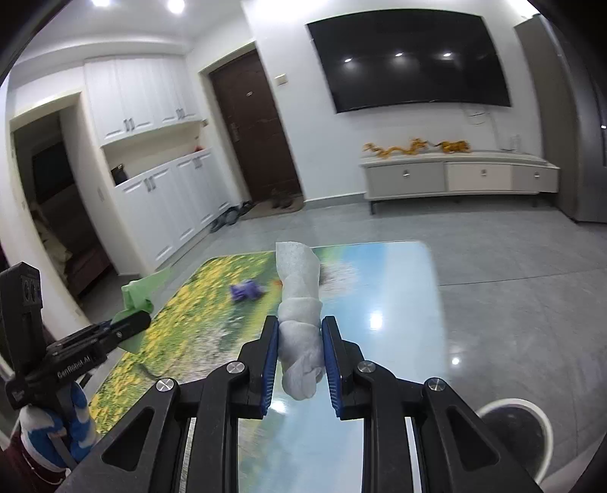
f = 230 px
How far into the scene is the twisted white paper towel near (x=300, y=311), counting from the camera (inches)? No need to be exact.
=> 5 in
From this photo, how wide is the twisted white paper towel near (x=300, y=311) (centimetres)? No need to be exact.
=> 2 cm
